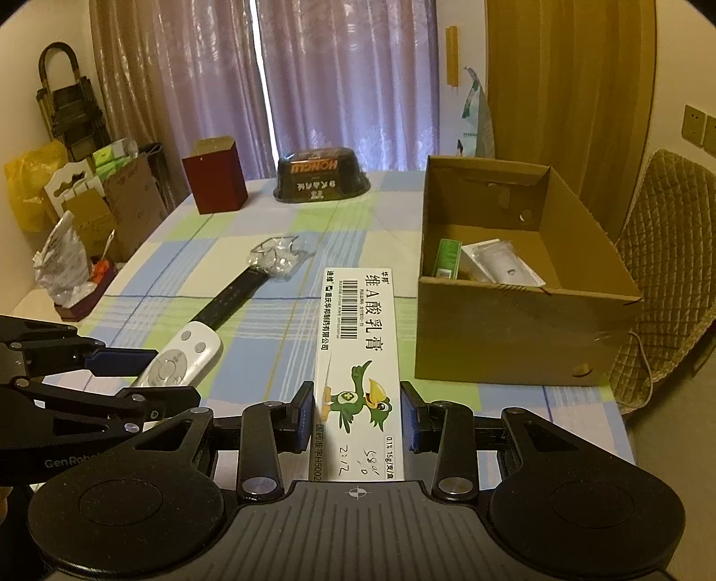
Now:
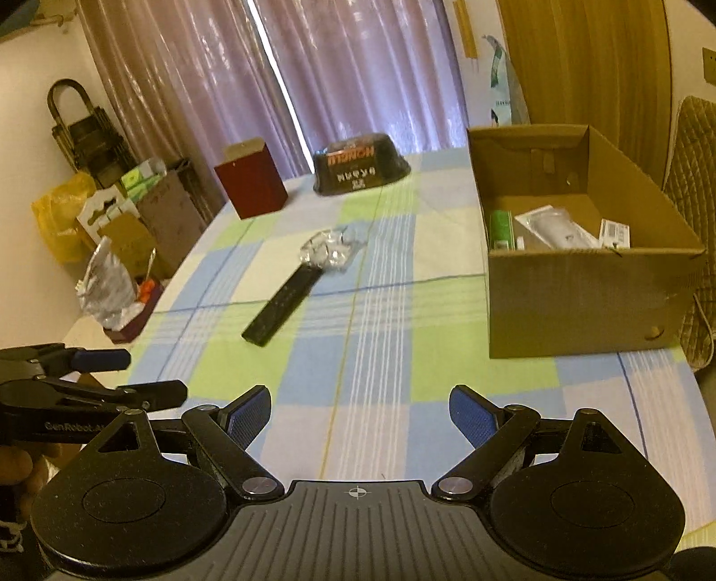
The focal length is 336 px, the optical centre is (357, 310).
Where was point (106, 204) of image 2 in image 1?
[74, 177]
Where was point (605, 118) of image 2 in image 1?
[573, 160]
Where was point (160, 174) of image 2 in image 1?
[131, 156]
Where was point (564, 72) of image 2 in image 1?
[539, 111]
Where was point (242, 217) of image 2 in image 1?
[201, 212]
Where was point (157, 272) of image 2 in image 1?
[113, 254]
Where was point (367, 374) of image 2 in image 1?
[296, 380]
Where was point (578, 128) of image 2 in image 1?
[540, 167]
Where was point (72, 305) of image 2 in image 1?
[27, 275]
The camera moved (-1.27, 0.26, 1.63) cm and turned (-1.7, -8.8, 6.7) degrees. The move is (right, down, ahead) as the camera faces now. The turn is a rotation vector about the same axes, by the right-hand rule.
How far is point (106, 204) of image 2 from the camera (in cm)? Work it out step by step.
Same point in image 1: (74, 177)
Lens distortion: too large to triangulate
Depth ≈ 122.5 cm
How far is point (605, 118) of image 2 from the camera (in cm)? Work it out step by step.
Same point in image 1: (573, 160)
Lens distortion: too large to triangulate
Depth ≈ 55.0 cm
